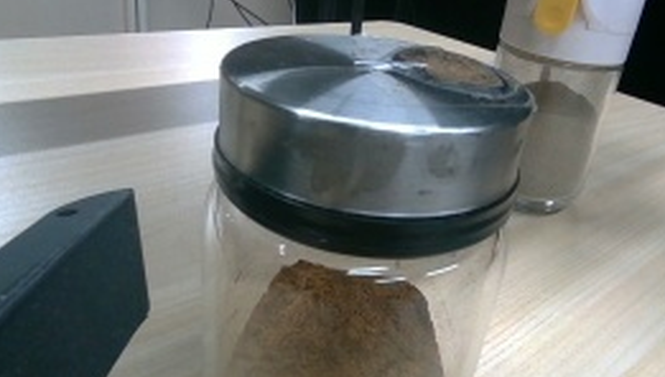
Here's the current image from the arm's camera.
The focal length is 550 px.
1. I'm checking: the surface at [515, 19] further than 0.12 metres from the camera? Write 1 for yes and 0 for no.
1
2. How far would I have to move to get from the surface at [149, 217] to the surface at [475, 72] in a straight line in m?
0.190
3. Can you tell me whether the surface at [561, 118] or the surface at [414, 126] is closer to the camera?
surface at [414, 126]
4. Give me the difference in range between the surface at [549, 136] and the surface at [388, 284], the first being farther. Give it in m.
0.204
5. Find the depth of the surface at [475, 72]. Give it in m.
0.117
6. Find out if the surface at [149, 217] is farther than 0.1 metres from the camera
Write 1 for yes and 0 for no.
1
